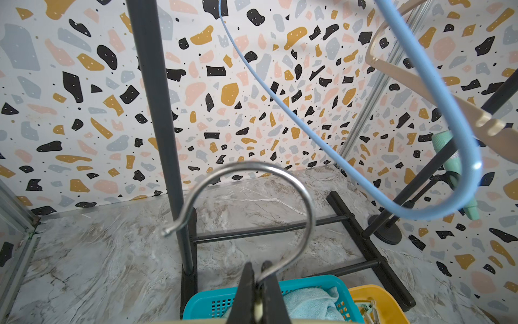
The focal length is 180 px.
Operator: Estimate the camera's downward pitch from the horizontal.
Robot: 37°.
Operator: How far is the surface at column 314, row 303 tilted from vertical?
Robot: 72°.
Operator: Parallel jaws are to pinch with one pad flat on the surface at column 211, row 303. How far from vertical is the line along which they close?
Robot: 73°.
